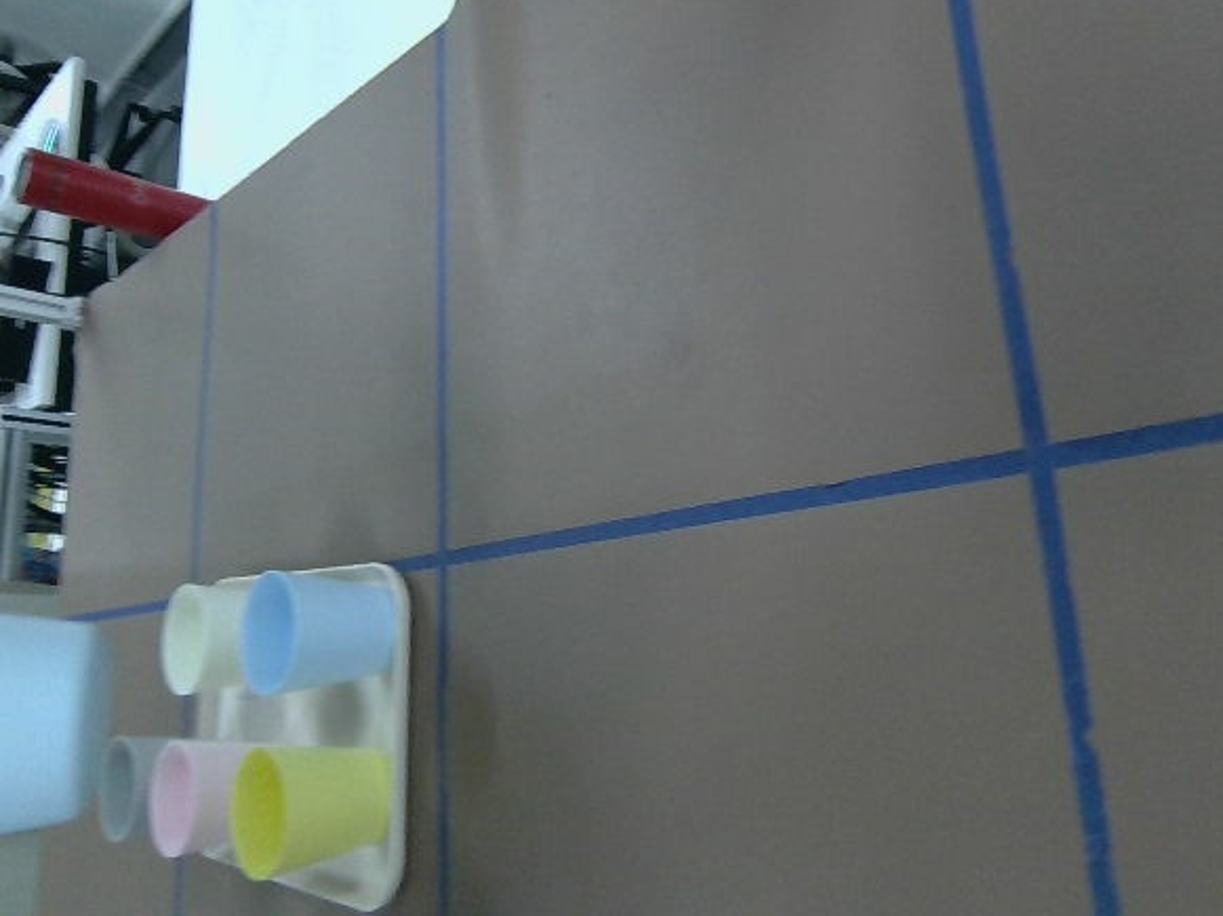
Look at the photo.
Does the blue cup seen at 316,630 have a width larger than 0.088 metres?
Nope.
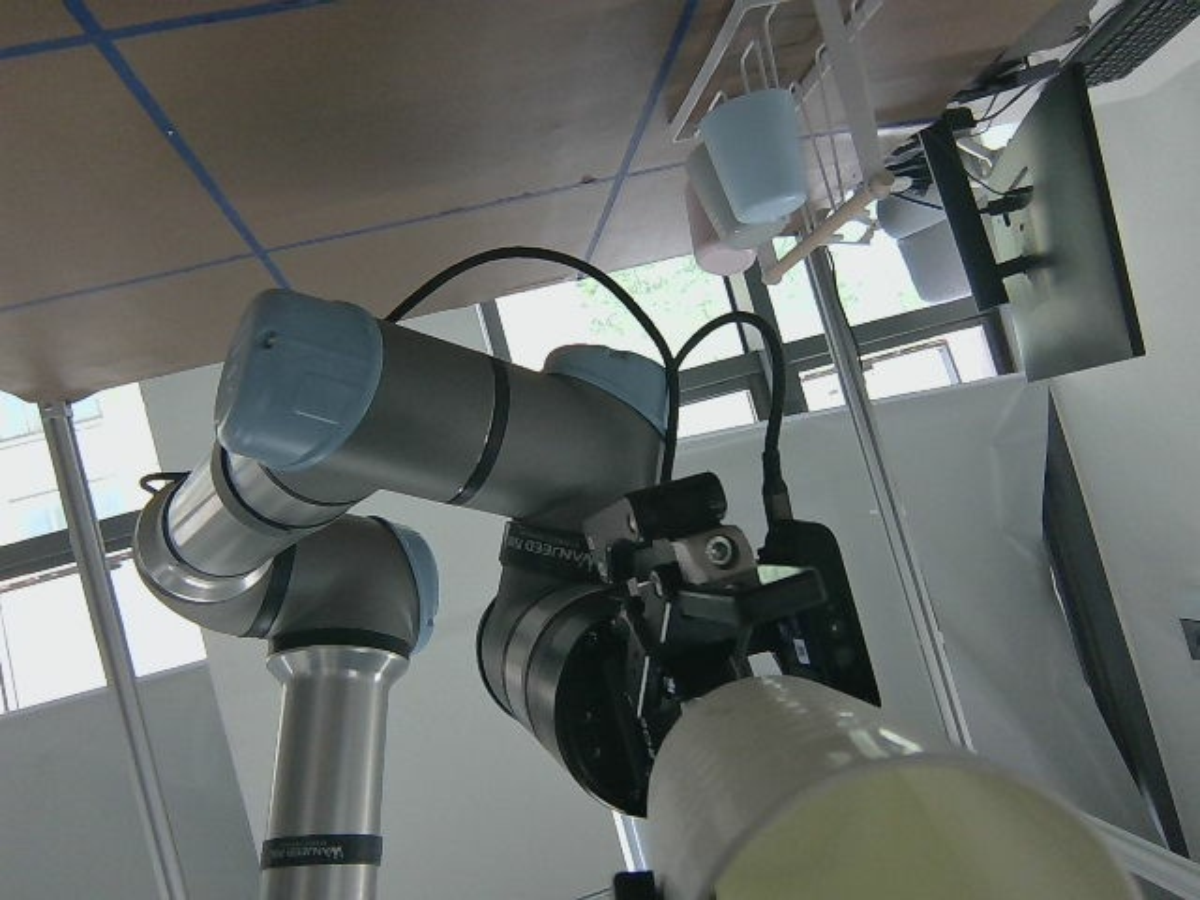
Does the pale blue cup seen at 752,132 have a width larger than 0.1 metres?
Nope.
